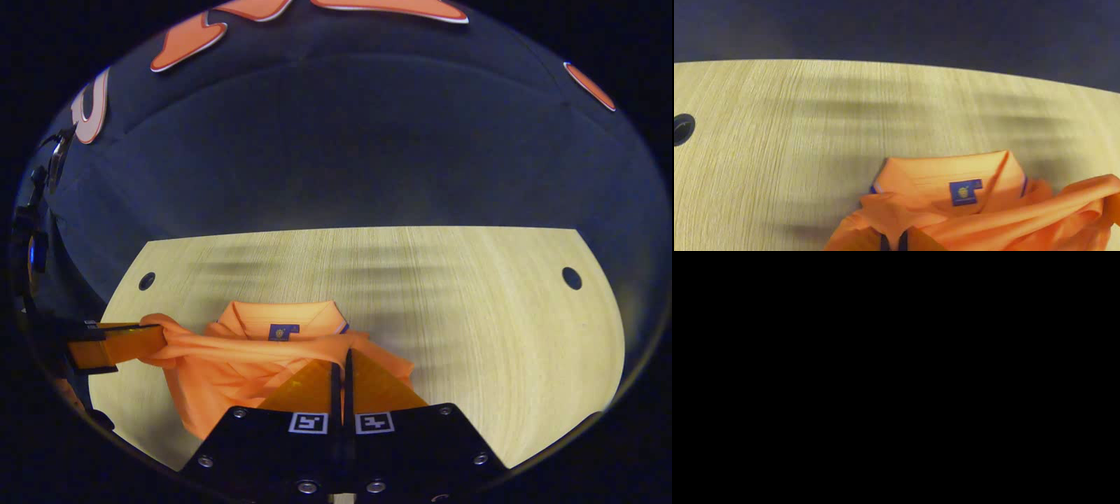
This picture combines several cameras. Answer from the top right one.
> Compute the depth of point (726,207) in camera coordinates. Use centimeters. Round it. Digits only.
21
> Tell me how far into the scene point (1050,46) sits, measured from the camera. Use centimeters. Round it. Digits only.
30
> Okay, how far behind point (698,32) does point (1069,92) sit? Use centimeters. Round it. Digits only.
13
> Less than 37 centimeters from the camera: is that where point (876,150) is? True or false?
true
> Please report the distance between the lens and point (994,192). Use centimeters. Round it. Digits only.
25
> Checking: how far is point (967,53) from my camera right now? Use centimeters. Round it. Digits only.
33
